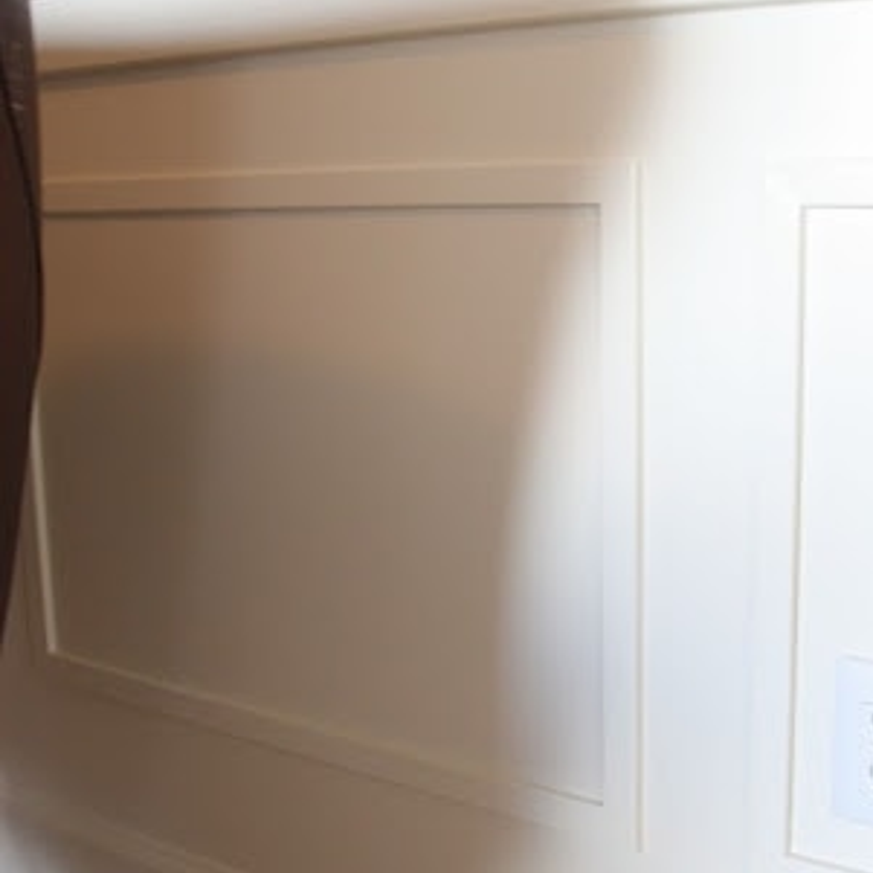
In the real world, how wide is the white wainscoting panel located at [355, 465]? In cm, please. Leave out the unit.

64.6

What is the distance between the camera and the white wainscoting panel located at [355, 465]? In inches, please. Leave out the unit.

55.8

